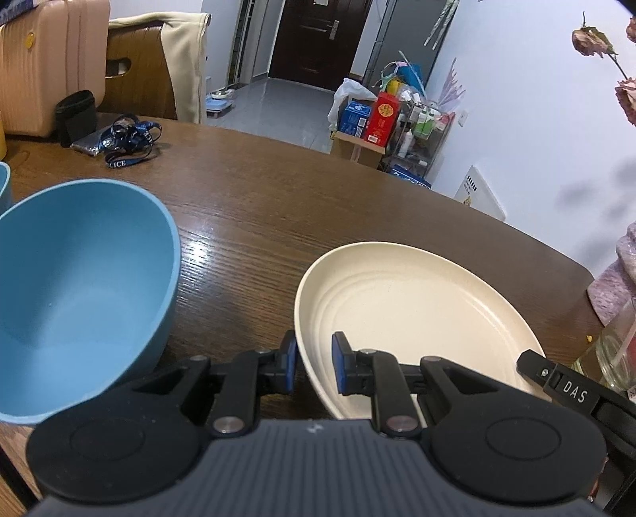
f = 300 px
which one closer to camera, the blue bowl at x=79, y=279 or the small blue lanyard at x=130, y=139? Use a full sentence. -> Of the blue bowl at x=79, y=279 and the small blue lanyard at x=130, y=139, nearest the camera position is the blue bowl.
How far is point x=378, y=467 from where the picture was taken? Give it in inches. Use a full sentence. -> The range from the camera to point x=378, y=467 is 1.8 in.
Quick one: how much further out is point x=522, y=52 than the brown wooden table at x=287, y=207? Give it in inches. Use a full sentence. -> Along the viewing axis, point x=522, y=52 lies beyond the brown wooden table at x=287, y=207 by 19.4 in.
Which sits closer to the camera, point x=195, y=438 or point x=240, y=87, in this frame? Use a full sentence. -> Out of point x=195, y=438 and point x=240, y=87, closest to the camera is point x=195, y=438.
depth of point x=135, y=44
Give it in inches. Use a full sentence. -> The range from the camera to point x=135, y=44 is 16.1 in.
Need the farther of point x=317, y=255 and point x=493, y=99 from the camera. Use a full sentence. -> Seen from the camera, of point x=317, y=255 and point x=493, y=99 the further one is point x=493, y=99.
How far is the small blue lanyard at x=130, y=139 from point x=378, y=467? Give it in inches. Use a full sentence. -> The 3D distance between the small blue lanyard at x=130, y=139 and point x=378, y=467 comes to 15.8 in.
